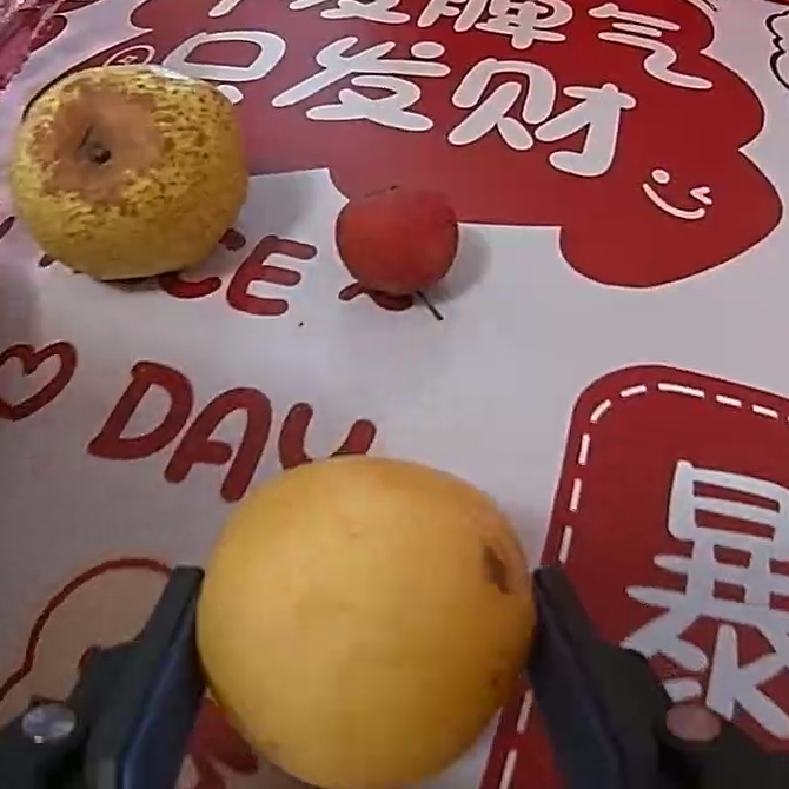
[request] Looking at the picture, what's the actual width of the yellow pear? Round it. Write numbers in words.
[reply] Five centimetres
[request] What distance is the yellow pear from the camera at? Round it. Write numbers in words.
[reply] Nine centimetres
